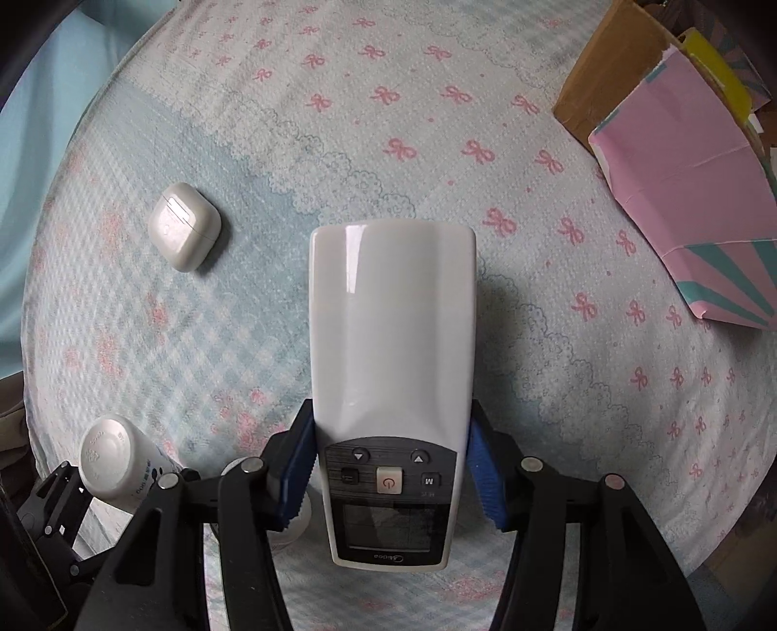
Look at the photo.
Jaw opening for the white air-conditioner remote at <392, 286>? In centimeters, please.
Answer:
5.4 centimeters.
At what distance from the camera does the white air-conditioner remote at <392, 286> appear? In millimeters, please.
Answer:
92 millimeters.
